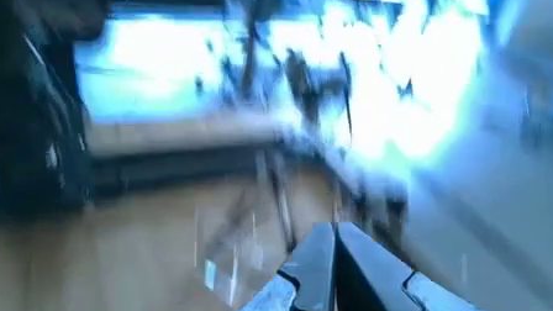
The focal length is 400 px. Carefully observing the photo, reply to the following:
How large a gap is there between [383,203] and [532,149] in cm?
261.5

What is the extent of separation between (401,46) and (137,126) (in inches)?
118.22

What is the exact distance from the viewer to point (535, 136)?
2785mm

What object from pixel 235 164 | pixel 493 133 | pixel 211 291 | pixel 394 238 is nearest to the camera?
pixel 211 291

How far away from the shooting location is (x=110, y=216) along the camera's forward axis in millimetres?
452

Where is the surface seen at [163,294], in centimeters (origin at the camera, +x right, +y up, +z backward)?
(-10.6, -13.2, -38.2)

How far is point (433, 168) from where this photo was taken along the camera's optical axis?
2.198 m

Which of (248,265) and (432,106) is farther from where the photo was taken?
(432,106)

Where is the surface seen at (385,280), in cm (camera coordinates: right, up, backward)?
(2.0, -2.3, -7.0)

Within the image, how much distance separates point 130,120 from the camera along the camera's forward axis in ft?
2.009

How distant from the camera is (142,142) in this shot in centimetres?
55.6

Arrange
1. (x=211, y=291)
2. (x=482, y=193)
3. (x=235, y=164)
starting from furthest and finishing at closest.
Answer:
(x=482, y=193) > (x=235, y=164) > (x=211, y=291)

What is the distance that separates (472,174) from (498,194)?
0.179 meters

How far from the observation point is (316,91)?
6.463 ft

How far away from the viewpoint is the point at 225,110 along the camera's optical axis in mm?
687

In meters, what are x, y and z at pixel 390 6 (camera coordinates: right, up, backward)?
(0.887, 1.149, -3.085)

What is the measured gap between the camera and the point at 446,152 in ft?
7.811

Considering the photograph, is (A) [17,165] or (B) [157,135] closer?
(A) [17,165]

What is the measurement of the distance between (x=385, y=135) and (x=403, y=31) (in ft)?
3.924

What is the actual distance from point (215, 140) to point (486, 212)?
1816 mm

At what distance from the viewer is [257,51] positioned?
2501mm

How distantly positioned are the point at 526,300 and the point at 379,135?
119.2 centimetres
